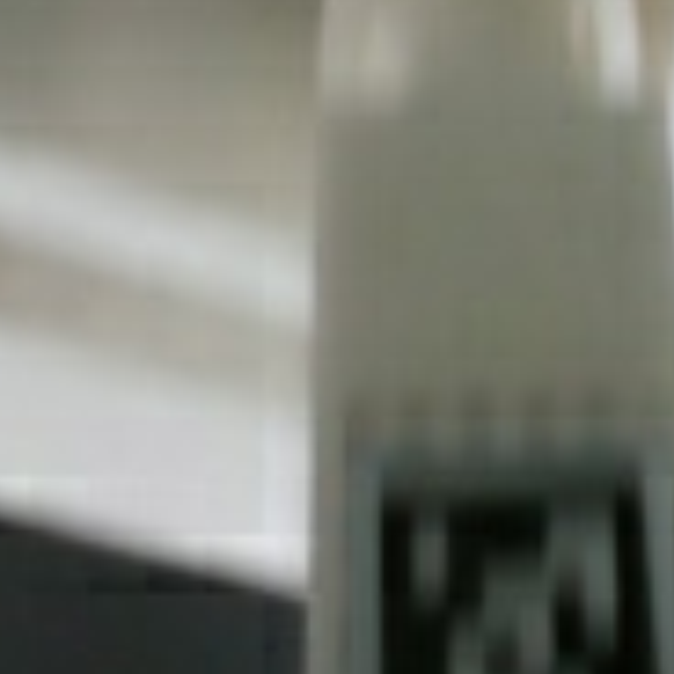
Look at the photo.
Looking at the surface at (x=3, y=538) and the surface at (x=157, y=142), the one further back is the surface at (x=3, y=538).
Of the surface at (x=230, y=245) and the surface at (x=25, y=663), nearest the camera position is the surface at (x=230, y=245).
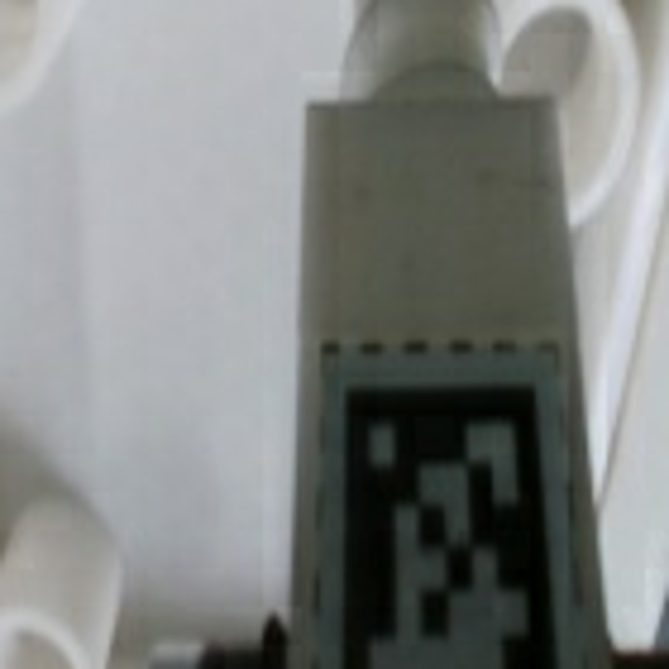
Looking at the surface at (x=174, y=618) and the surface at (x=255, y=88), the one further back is the surface at (x=174, y=618).
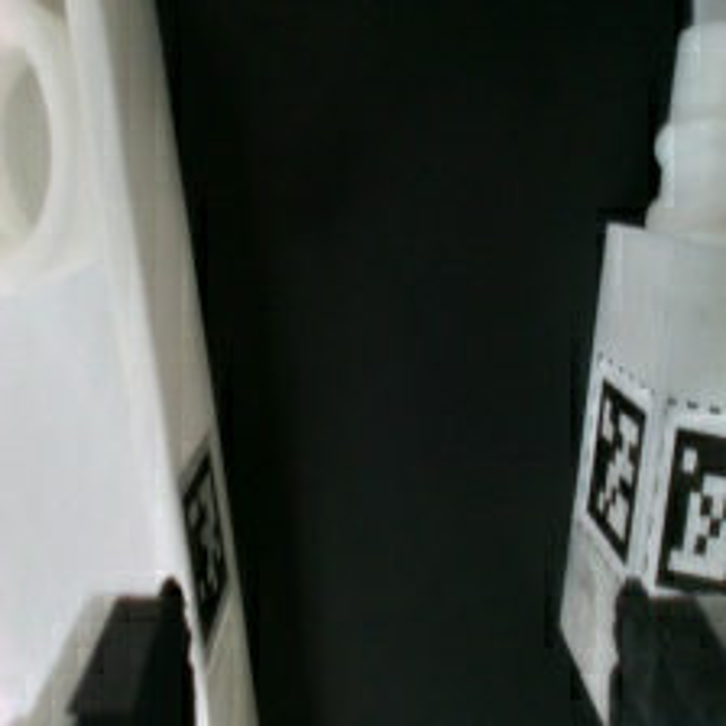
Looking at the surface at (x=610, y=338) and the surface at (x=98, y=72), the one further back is the surface at (x=610, y=338).
